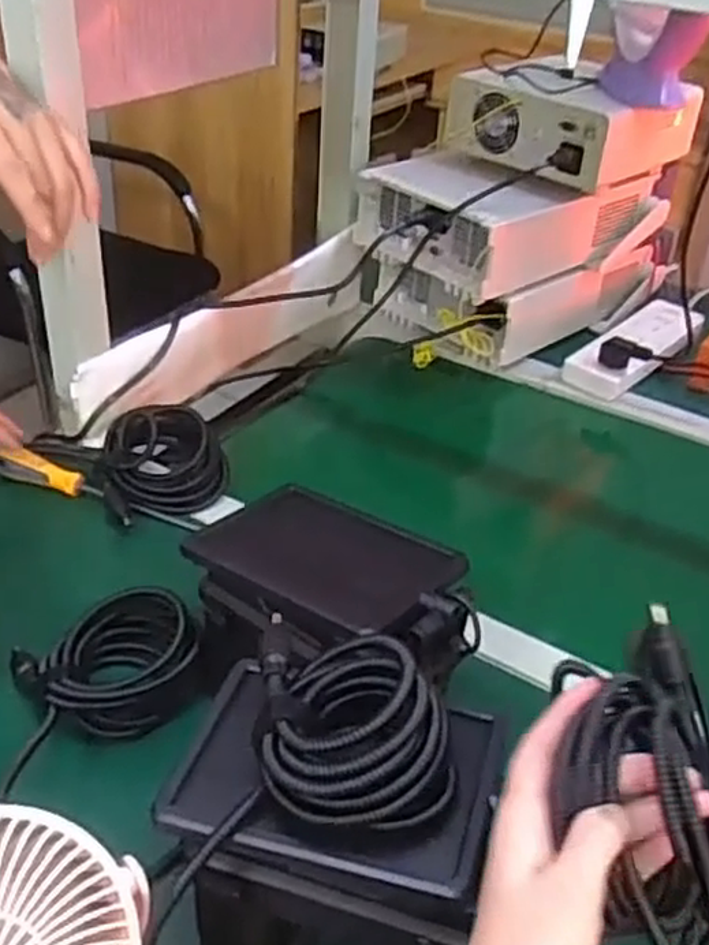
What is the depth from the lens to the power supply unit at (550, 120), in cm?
111.6
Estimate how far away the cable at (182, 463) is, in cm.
88.0
